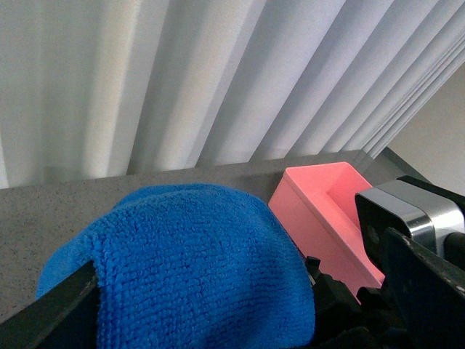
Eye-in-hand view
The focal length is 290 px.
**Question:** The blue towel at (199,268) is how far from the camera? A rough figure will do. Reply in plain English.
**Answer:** From where the picture was taken, the blue towel is about 92 mm away.

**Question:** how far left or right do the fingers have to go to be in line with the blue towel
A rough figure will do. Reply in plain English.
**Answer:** Taken left-right from the claw, the blue towel is located 19 mm left.

